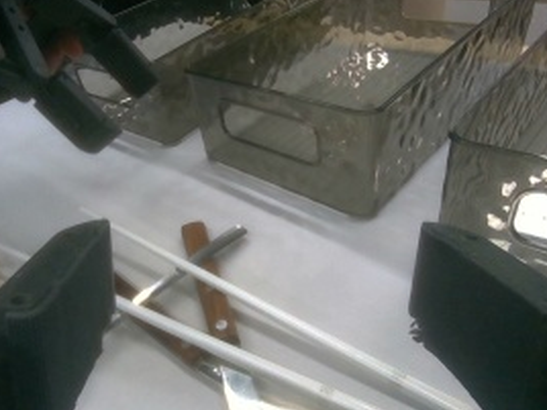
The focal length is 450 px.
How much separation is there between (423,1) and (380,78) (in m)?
0.088

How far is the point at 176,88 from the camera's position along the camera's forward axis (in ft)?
1.197

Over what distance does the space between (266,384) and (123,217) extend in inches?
6.71

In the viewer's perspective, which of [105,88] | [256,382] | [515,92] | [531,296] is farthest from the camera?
[105,88]

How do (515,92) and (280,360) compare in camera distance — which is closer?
(280,360)

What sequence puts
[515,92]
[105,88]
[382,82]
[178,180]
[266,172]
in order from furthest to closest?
[382,82] > [105,88] > [178,180] > [266,172] > [515,92]

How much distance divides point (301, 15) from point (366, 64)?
0.322 feet

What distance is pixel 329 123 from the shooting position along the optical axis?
255 mm

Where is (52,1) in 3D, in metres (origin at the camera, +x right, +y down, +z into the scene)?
(-0.125, -0.115, 0.239)

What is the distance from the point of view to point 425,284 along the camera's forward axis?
3.90 inches

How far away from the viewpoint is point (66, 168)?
0.377 m

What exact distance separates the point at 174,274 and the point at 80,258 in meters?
0.177

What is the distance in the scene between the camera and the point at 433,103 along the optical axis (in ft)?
0.969

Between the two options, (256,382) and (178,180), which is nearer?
(256,382)

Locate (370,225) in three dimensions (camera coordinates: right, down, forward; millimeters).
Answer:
(59, 13, 284)

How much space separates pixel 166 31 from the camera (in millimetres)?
519

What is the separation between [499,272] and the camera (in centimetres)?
8.2

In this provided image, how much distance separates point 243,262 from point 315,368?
0.266ft

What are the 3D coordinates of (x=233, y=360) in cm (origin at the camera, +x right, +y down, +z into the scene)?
(-1.9, 7.2, 20.4)

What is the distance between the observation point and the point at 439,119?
1.028ft

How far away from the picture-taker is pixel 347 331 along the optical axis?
0.740 ft

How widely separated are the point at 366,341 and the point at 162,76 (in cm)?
25.0
